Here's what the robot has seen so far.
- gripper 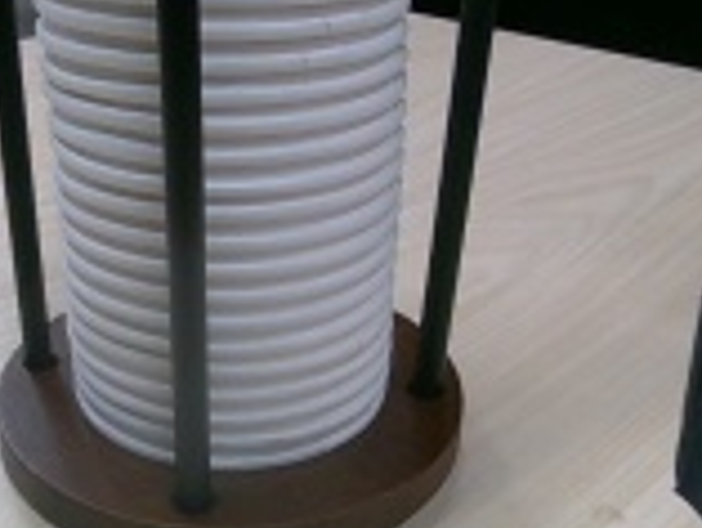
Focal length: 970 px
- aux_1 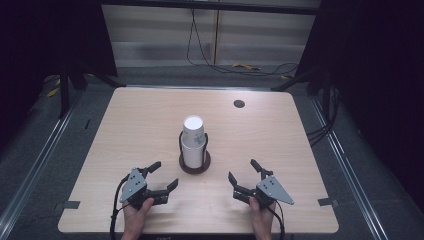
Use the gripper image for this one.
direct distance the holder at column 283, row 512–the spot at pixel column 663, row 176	275 mm.
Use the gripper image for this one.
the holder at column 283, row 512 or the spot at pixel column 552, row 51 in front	The holder at column 283, row 512.
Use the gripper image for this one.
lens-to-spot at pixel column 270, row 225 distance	174 mm.
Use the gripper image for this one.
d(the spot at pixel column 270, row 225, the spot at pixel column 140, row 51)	38 mm.
